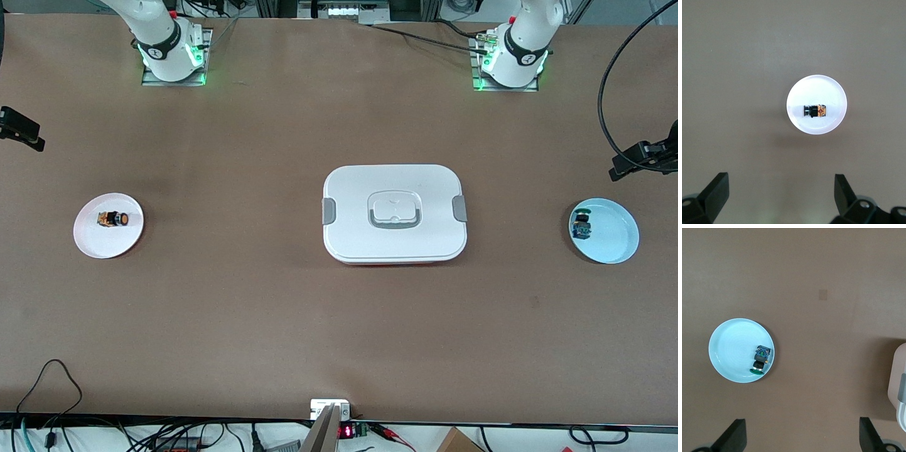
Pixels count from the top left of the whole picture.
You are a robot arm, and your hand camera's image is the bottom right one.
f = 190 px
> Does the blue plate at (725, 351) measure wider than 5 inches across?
yes
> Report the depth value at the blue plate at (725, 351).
Along the camera's viewing axis, the blue plate at (725, 351) is 21.7 inches out.
